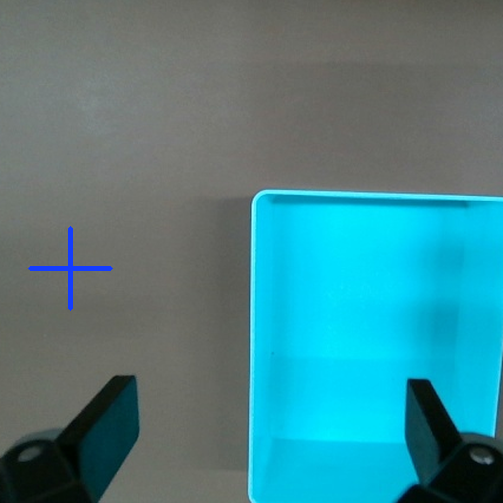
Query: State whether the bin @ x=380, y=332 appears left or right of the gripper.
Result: Right, I think.
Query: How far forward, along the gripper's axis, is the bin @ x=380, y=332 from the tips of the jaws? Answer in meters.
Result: About 0.356 m, forward only.
